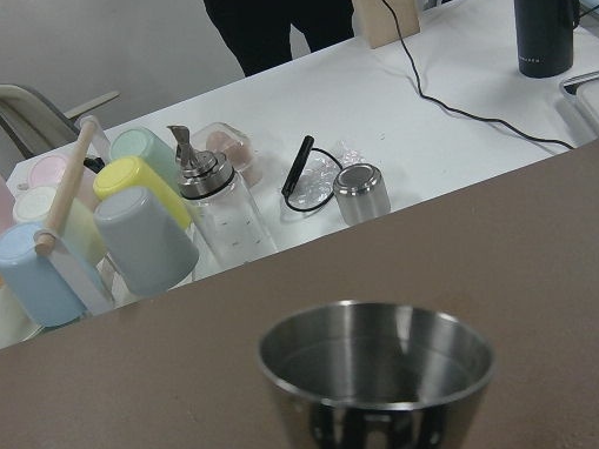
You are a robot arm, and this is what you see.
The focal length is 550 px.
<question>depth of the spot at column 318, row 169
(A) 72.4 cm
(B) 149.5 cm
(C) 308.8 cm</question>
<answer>(A) 72.4 cm</answer>
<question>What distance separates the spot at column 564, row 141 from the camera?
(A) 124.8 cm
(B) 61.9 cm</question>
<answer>(B) 61.9 cm</answer>
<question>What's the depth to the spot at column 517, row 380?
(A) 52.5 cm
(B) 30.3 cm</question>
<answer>(B) 30.3 cm</answer>
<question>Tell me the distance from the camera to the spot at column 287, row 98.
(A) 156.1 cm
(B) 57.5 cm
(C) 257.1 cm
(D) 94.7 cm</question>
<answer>(D) 94.7 cm</answer>
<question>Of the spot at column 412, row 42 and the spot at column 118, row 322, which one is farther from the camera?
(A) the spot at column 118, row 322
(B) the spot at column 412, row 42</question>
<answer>(B) the spot at column 412, row 42</answer>
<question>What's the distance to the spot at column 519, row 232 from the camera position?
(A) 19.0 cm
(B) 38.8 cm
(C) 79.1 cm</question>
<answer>(B) 38.8 cm</answer>
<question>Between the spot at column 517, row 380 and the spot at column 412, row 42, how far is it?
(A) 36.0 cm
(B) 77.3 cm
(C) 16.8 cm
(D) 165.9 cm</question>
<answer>(B) 77.3 cm</answer>
